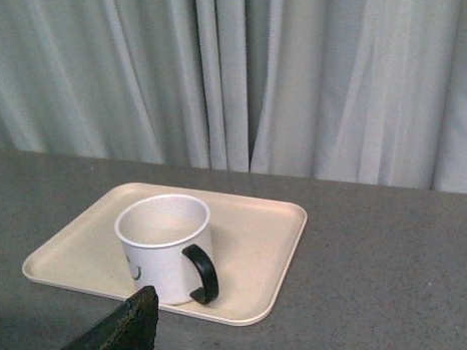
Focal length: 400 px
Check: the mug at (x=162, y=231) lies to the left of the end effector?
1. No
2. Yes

2

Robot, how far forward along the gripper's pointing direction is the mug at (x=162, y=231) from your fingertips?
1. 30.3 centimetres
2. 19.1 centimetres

1

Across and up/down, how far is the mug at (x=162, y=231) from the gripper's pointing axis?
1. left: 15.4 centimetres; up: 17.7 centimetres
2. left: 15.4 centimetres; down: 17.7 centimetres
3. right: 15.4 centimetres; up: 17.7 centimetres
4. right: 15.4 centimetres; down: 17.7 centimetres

2

